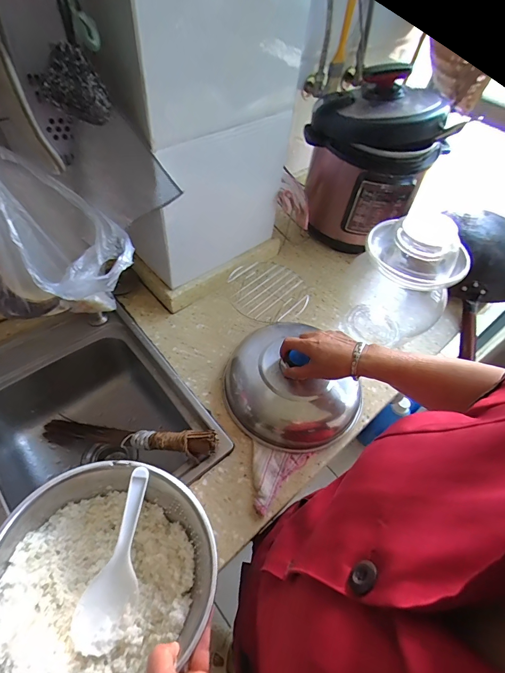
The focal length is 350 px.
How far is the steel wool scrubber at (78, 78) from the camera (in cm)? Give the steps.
Edge pixels: (37, 75), (111, 115)
Real span ≈ 9.7 cm
Span in pixels = √((111 - 37)² + (115 - 75)²) = 84 px
Distance from the camera = focal length · real span / span in pixels = 350 · 9.7 / 84 = 40.4 cm
